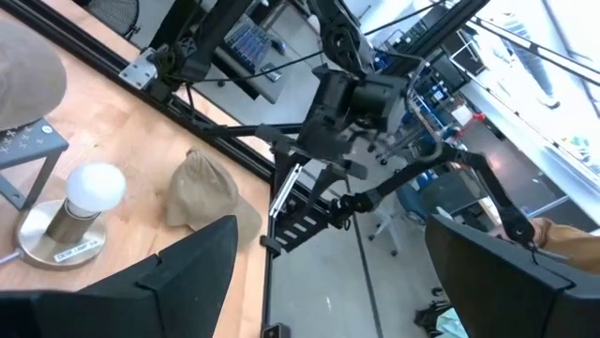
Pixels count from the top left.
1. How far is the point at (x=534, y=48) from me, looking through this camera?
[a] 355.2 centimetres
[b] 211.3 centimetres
[a] 355.2 centimetres
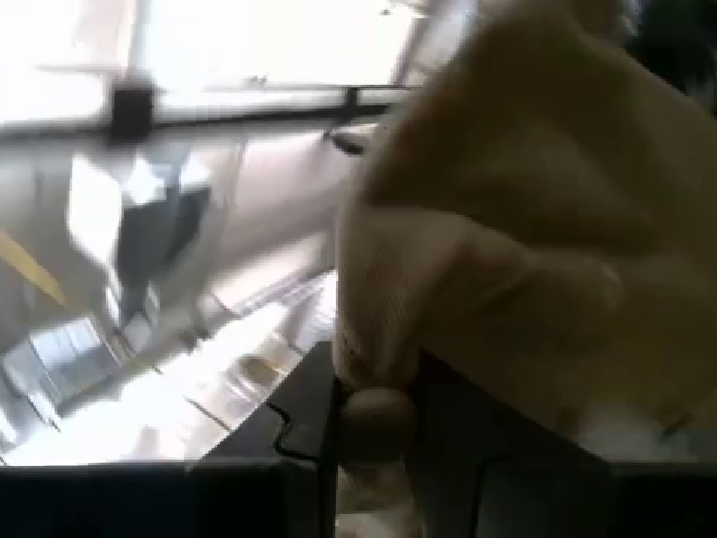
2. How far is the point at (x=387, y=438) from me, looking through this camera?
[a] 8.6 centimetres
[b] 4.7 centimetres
[a] 8.6 centimetres
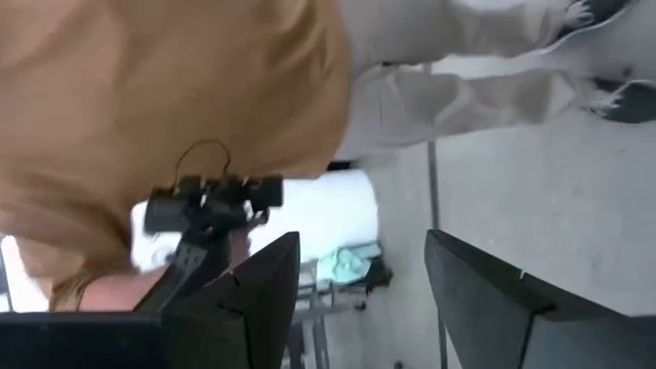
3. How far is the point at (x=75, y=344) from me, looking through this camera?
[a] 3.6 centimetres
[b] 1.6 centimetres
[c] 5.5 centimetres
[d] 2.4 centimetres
[a] 3.6 centimetres
